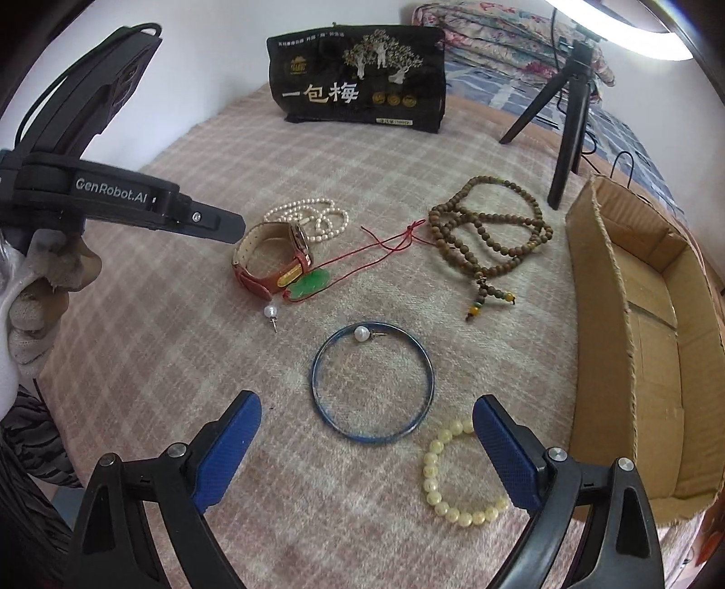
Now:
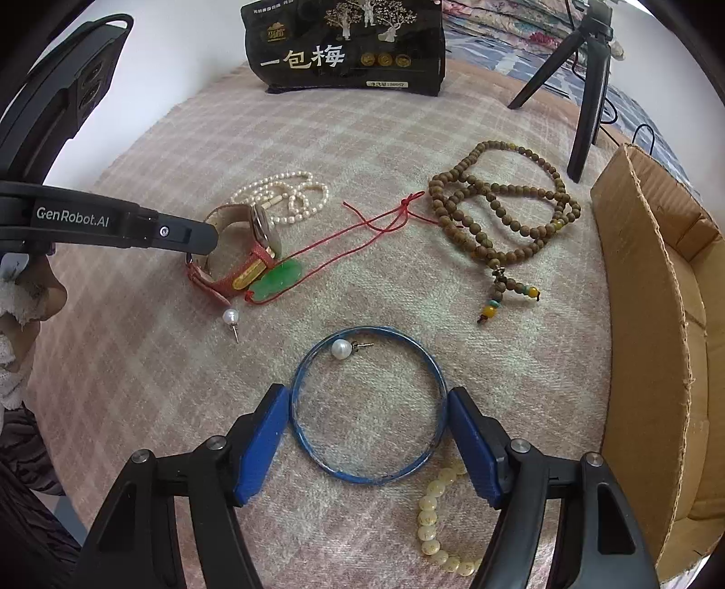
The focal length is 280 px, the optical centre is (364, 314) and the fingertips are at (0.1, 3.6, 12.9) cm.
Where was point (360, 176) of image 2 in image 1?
[373, 205]
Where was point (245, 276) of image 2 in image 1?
[288, 276]
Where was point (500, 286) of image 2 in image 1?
[482, 292]
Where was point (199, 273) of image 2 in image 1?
[246, 272]
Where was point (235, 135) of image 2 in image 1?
[261, 160]
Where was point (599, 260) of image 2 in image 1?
[569, 273]
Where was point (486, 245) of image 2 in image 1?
[473, 262]
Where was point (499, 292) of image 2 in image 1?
[482, 297]
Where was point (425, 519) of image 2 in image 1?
[429, 472]
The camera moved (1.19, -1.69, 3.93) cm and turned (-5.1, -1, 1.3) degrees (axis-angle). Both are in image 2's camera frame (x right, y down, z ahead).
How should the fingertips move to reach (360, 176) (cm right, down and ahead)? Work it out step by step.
Same point in image 1: (373, 205)
Lens distortion: too large to triangulate
Depth ≈ 17.2 cm
Right of the camera ≈ -0.3 cm
Down from the camera ≈ -9.4 cm
From the fingertips = (right, down, depth) - fingertips = (-0.3, -9.4, 17.2) - (0.1, 3.6, 12.9) = (-0.4, -13.0, 4.3) cm
Between the fingers? no
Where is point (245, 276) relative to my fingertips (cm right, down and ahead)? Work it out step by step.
Same point in image 1: (288, 276)
Lens distortion: too large to triangulate
Depth ≈ 13.0 cm
Right of the camera ≈ -6.0 cm
Down from the camera ≈ -1.9 cm
From the fingertips = (right, down, depth) - fingertips = (-6.0, -1.9, 13.0) - (0.1, 3.6, 12.9) = (-6.1, -5.5, 0.1) cm
Between the fingers? no
